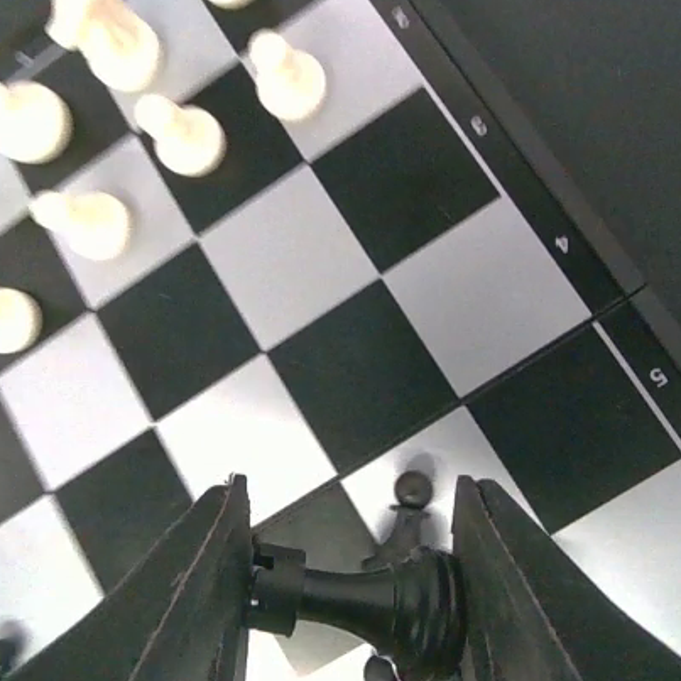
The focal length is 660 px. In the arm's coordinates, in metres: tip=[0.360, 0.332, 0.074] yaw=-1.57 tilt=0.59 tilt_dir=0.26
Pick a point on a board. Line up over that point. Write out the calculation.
Board: at (370, 301)
Where the gripper would land: (389, 468)
Gap right in the picture ≈ -0.003 m
Gap up in the picture ≈ 0.036 m
Picture right, in the arm's axes = (cos(yaw), sin(yaw)) = (cos(-1.57), sin(-1.57)) = (0.001, -1.000)
Picture up, in the arm's axes = (-sin(yaw), cos(yaw)) = (1.000, 0.001)
Move = gap right * picture right + gap up * picture up = -0.003 * (0.001, -1.000) + 0.036 * (1.000, 0.001) = (0.036, 0.003) m
Goal = tip + move = (0.360, 0.332) + (0.036, 0.003) = (0.396, 0.335) m
Distance to move = sqrt(0.036^2 + 0.003^2) = 0.036 m
Lined up already (within 0.02 m)? 0.036 >= 0.02, so no
